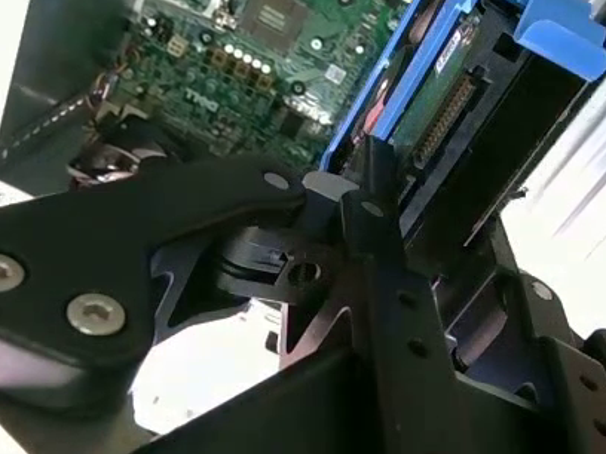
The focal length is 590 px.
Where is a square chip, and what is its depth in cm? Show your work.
Location: (274, 17)
Edge pixels: (246, 2), (299, 32)
Apparent span = sqrt((299 - 246)^2 + (32 - 2)^2) = 61 px
Physical span: about 4.2 cm
Depth = focal length * physical span / apparent span = 590 * 4.2 / 61 = 40.6 cm
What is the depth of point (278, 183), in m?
0.110
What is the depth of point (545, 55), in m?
0.117
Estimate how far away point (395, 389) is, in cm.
7.4
